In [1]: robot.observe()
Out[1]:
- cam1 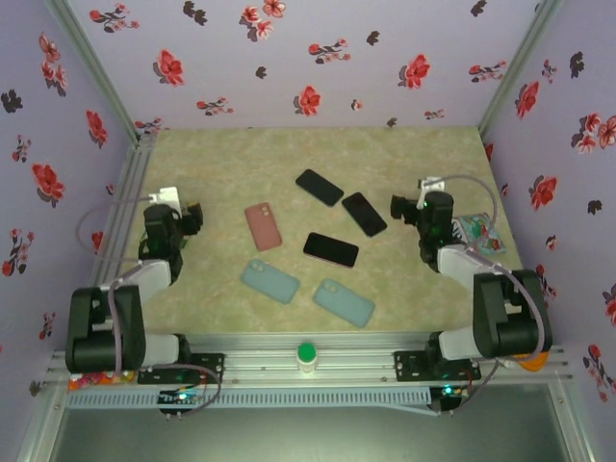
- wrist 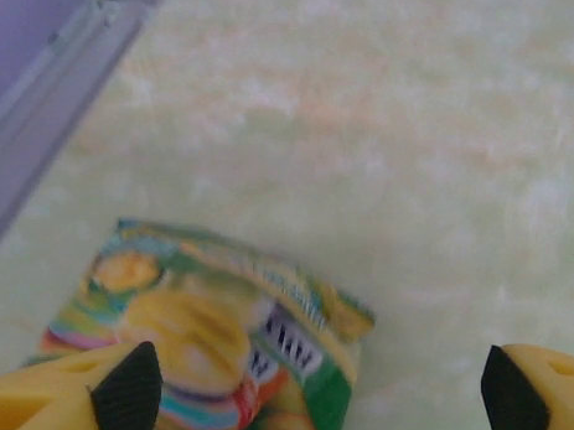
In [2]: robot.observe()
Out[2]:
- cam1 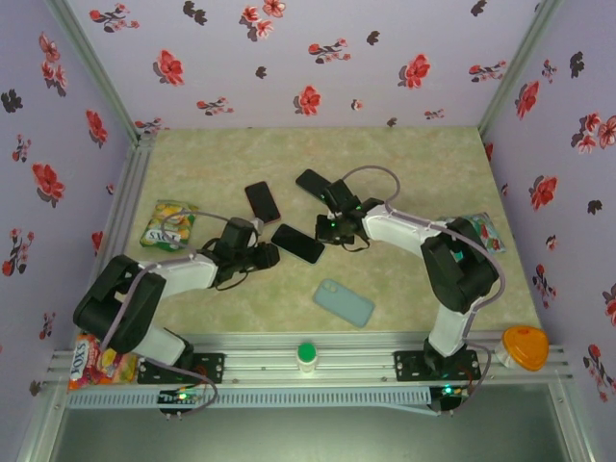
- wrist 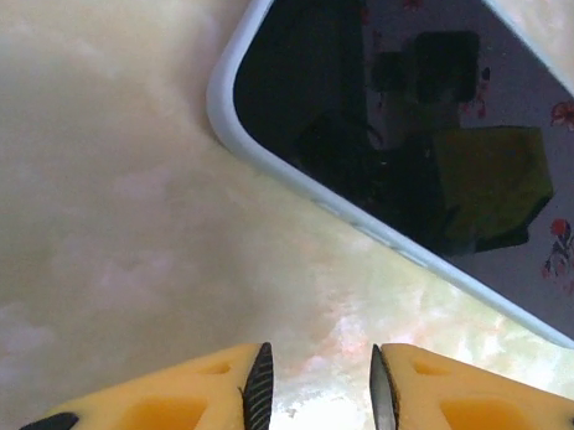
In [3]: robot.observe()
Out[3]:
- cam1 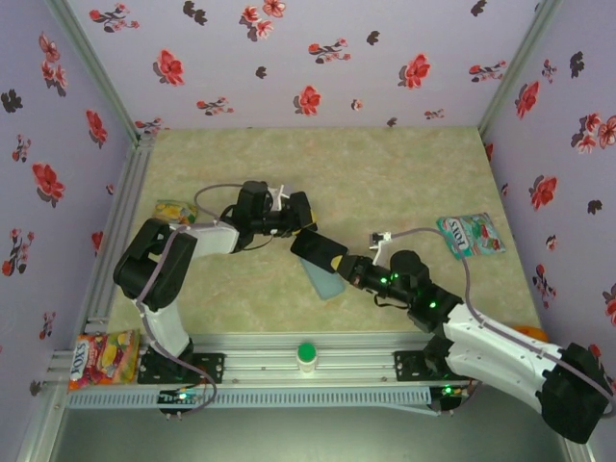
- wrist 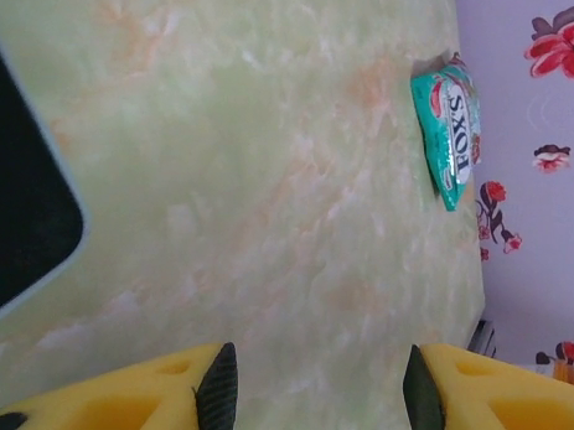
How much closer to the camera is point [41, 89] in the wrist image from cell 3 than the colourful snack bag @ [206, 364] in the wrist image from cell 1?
37 millimetres
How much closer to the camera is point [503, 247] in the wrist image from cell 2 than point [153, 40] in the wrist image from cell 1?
225 millimetres
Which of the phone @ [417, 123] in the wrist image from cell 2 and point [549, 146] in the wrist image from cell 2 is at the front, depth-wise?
the phone @ [417, 123] in the wrist image from cell 2
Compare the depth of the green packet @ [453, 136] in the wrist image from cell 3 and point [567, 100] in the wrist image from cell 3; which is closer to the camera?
the green packet @ [453, 136] in the wrist image from cell 3
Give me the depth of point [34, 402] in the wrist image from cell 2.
roughly 91 millimetres
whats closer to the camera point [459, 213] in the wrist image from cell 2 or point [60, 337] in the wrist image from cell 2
point [60, 337] in the wrist image from cell 2
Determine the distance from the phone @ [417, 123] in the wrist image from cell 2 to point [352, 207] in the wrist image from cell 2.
roughly 28 millimetres
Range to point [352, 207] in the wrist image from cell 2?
roughly 108 millimetres
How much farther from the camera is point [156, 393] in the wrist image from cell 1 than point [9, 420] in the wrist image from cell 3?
31 millimetres
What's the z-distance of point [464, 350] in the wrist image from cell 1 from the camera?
roughly 210 millimetres
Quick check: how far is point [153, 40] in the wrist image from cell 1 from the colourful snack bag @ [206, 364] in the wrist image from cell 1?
roughly 264 millimetres
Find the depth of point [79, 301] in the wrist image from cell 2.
roughly 94 millimetres
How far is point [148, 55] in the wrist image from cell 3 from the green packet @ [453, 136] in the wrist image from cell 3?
roughly 341 millimetres
